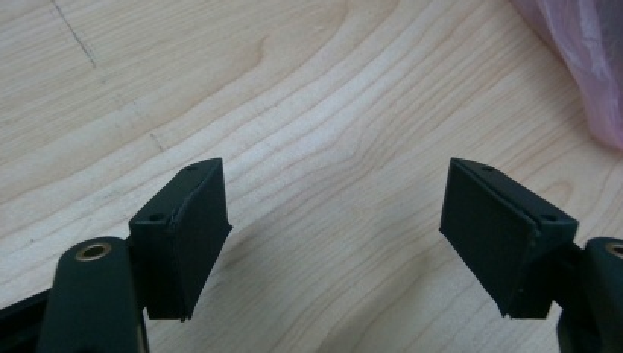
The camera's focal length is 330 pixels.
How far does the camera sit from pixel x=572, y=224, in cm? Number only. 7
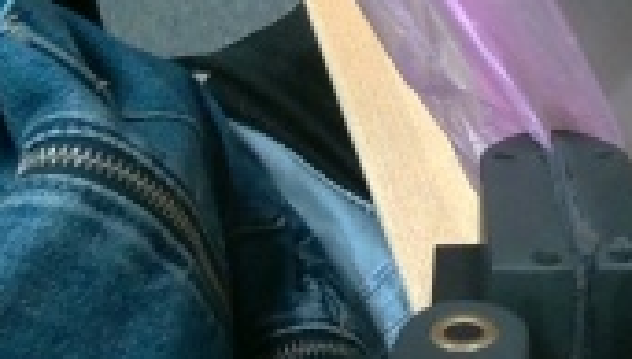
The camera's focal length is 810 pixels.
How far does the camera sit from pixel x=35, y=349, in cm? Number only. 19
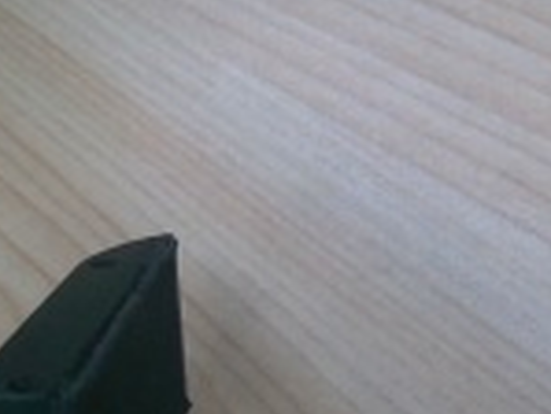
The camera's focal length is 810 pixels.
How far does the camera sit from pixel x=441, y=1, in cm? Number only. 14
